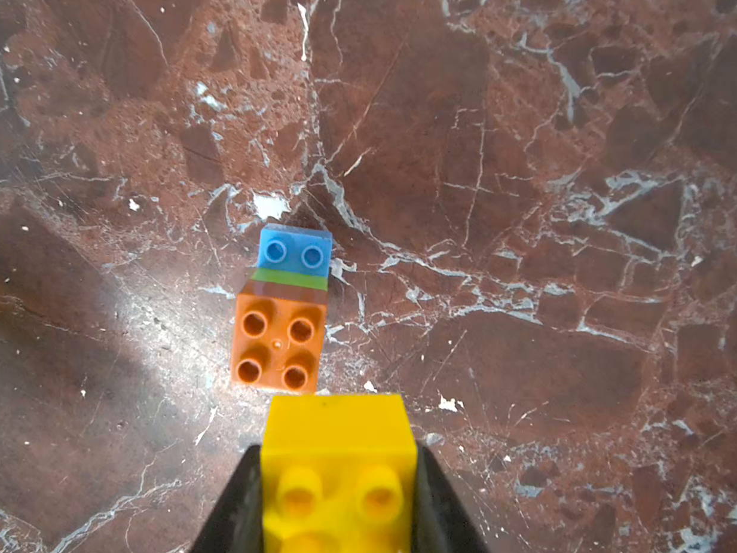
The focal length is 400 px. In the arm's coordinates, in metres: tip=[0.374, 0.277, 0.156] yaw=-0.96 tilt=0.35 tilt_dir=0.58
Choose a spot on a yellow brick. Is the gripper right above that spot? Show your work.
Yellow brick: pixel (338, 452)
Spot straight below the gripper: (338, 462)
Error right in the image ~ 0.000 m
Error up in the image ~ 0.011 m
Image right, in the arm's axes = (cos(yaw), sin(yaw)) = (cos(-0.96), sin(-0.96)) = (0.574, -0.819)
Image up, in the arm's axes = (-sin(yaw), cos(yaw)) = (0.819, 0.574)
Move = error right * image right + error up * image up = 0.000 * (0.574, -0.819) + 0.011 * (0.819, 0.574) = (0.009, 0.006) m
Goal = tip + move = (0.374, 0.277) + (0.009, 0.006) = (0.383, 0.283) m
Length of the move = sqrt(0.009**2 + 0.006**2) = 0.011 m
Lined up (within 0.02 m)? 0.011 < 0.02, so yes
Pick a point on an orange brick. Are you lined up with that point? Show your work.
Orange brick: pixel (278, 335)
Spot straight below the gripper: (338, 462)
Error right in the image ~ -0.021 m
Error up in the image ~ 0.011 m
Image right, in the arm's axes = (cos(yaw), sin(yaw)) = (cos(-0.96), sin(-0.96)) = (0.574, -0.819)
Image up, in the arm's axes = (-sin(yaw), cos(yaw)) = (0.819, 0.574)
Move = error right * image right + error up * image up = -0.021 * (0.574, -0.819) + 0.011 * (0.819, 0.574) = (-0.003, 0.024) m
Goal = tip + move = (0.374, 0.277) + (-0.003, 0.024) = (0.371, 0.301) m
Length of the move = sqrt((-0.003)**2 + 0.024**2) = 0.024 m
Lined up (within 0.02 m)? 0.024 >= 0.02, so no
